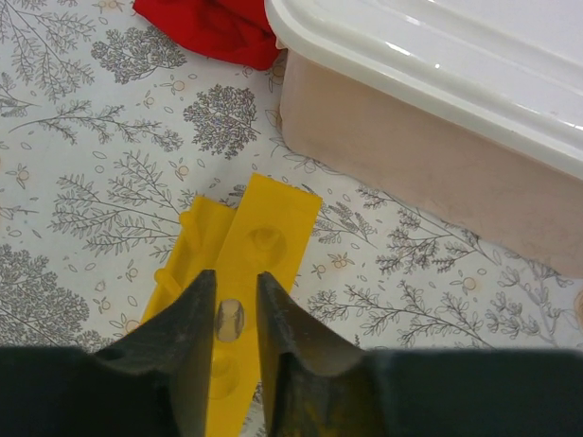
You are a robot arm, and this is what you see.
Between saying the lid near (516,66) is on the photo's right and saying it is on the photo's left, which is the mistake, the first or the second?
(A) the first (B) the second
B
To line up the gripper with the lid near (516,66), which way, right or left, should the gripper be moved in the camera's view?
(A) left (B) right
B
